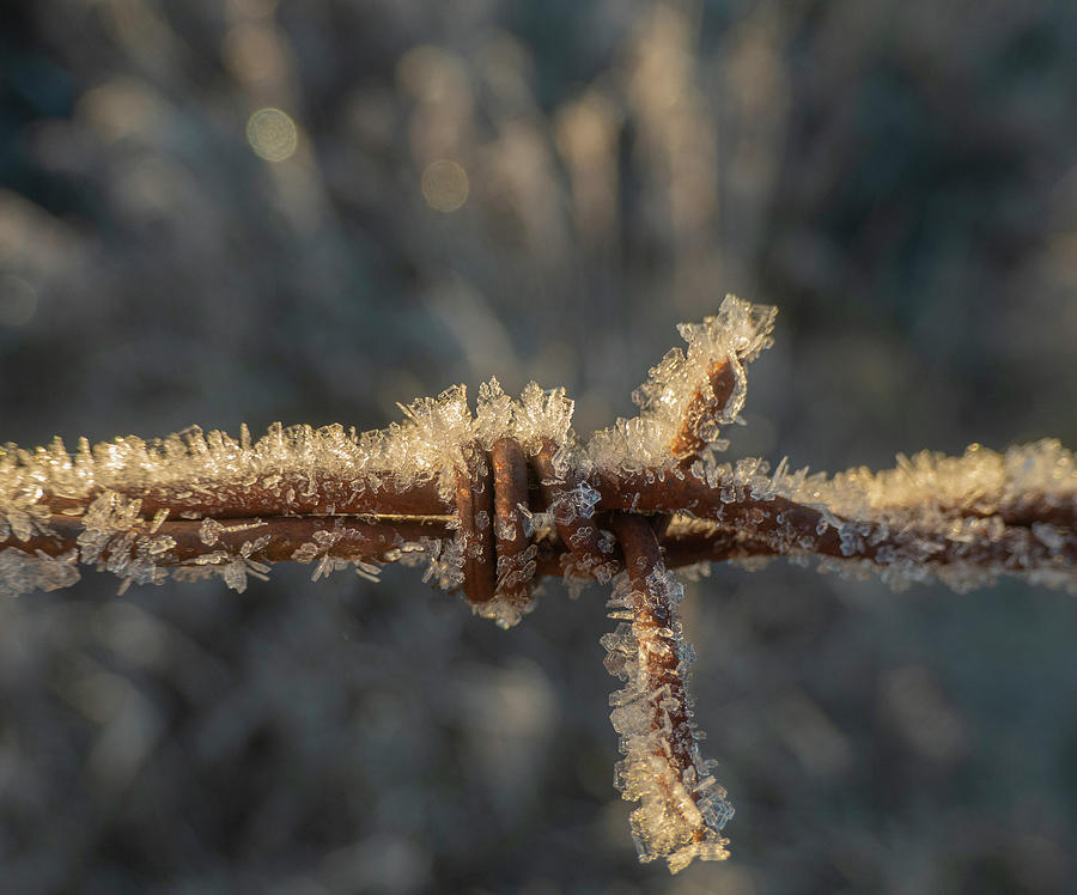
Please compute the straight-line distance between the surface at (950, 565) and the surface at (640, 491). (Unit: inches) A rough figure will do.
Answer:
1
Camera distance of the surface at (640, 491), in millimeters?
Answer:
54
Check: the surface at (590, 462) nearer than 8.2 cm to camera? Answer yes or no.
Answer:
Yes
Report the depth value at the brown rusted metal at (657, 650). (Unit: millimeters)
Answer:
49
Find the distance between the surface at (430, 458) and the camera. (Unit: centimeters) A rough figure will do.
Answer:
5
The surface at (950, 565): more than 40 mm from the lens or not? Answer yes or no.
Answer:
Yes
